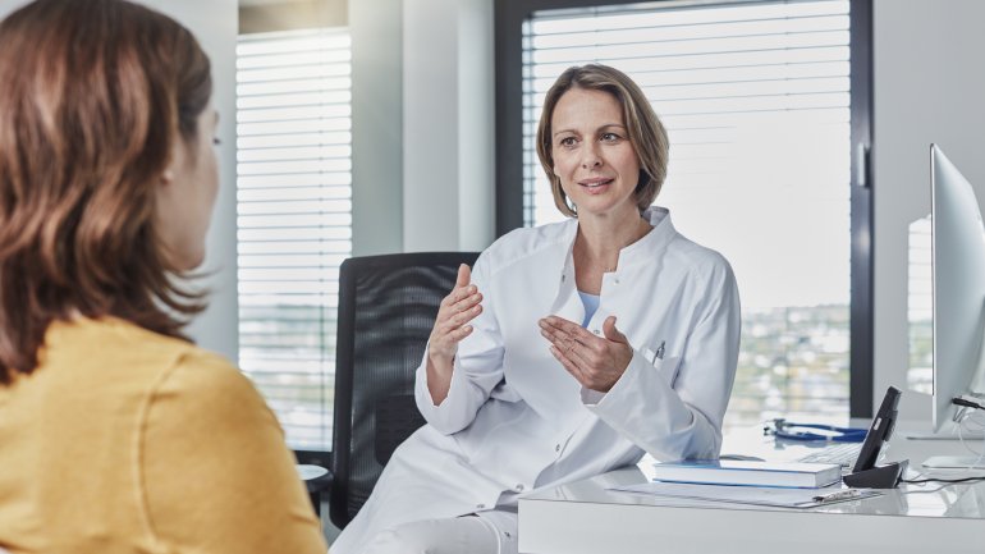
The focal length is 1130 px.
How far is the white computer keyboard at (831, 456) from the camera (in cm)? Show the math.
Edges: (801, 457), (857, 457)
Physical size ≈ 9.8 cm
Apparent size = 857 − 801 = 56 px
Depth = focal length × physical size ÷ apparent size = 1130 × 9.8 ÷ 56 = 197.8 cm
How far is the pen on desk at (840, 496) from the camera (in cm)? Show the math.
Edges: (814, 501), (861, 490)
Physical size ≈ 6.0 cm
Apparent size = √((861 − 814)² + (501 − 490)²) = 48 px
Depth = focal length × physical size ÷ apparent size = 1130 × 6.0 ÷ 48 = 141.2 cm
